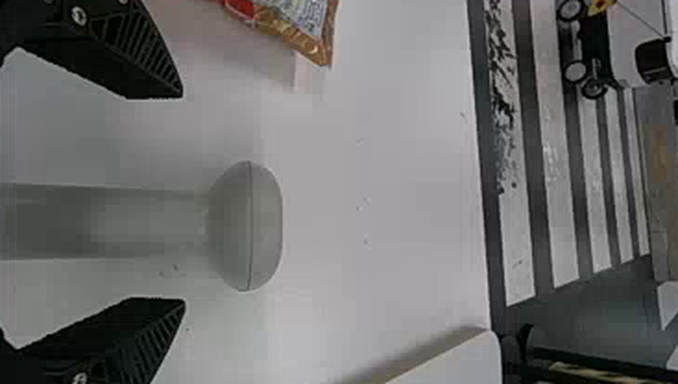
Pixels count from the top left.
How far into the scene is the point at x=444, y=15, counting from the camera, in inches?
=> 18.9in.
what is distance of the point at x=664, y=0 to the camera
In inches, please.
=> 111.8in.
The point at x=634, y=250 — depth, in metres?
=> 4.475m.
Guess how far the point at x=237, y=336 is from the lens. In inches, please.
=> 9.9in.
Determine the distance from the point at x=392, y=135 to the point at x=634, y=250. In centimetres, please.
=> 523.4cm.
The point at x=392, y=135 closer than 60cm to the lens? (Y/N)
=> Y.
